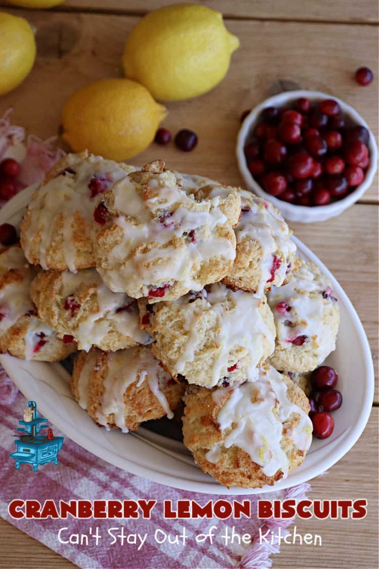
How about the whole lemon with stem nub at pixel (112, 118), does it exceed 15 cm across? no
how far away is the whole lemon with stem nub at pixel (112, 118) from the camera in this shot about 67 cm
